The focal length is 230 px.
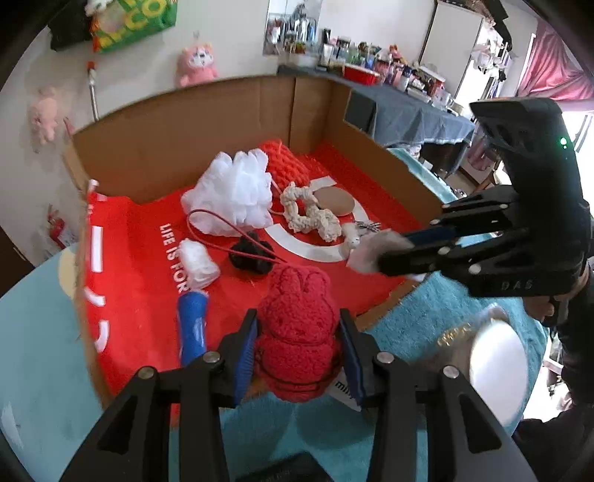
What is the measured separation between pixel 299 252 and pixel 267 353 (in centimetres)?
15.1

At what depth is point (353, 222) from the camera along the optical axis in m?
0.26

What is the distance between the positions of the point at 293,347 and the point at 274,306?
0.070ft

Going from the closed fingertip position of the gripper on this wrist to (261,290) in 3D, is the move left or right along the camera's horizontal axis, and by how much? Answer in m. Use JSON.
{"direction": "left", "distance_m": 0.033}

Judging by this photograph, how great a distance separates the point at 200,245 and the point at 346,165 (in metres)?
0.24

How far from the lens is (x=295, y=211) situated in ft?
0.82

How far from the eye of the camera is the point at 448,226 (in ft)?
0.46

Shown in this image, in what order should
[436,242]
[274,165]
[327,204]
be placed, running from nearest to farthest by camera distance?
[436,242] < [274,165] < [327,204]

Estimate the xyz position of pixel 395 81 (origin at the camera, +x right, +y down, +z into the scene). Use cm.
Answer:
(55.2, -98.6, 90.5)

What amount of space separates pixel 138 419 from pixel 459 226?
0.21 m

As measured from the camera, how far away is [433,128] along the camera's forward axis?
823 millimetres

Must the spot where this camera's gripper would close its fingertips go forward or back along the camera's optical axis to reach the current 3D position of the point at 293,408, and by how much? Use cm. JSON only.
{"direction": "forward", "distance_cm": 2.4}

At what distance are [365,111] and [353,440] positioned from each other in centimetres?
82.3

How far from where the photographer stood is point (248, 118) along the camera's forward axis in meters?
0.25

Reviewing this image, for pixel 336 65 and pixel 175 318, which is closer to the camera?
pixel 175 318

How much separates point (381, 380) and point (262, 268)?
14.8 centimetres

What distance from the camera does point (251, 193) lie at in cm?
19.8

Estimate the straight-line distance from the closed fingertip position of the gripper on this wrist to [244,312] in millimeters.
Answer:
79

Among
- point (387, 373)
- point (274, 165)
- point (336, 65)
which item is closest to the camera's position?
point (387, 373)

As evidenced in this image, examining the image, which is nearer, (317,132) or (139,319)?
(139,319)

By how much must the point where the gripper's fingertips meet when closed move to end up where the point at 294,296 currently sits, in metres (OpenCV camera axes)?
(-0.001, -0.017, -0.029)

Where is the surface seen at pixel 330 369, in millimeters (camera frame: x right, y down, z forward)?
(14, 49, 90)

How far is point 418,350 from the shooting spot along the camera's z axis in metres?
0.19

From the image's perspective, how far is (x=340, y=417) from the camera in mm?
153

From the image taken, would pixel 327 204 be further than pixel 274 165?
Yes

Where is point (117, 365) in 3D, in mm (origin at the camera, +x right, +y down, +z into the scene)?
(-137, 83, 118)

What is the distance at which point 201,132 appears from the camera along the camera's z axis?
22.7 cm
